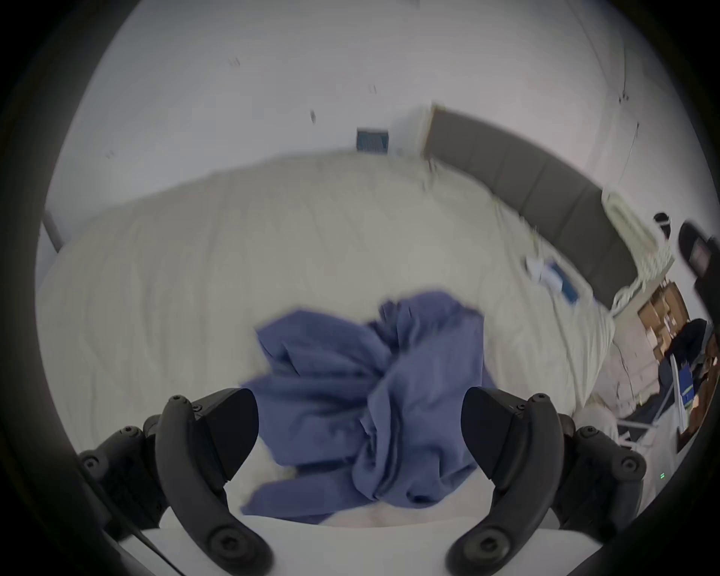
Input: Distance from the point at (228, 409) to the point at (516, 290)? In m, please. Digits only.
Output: 0.530
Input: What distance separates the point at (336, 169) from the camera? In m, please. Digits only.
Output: 0.719
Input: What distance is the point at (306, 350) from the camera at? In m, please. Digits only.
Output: 0.256
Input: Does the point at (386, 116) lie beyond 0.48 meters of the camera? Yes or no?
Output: yes
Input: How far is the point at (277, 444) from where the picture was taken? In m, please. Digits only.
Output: 0.181
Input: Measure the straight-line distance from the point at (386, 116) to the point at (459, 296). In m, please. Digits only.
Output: 0.993
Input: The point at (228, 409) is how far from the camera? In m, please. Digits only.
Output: 0.065
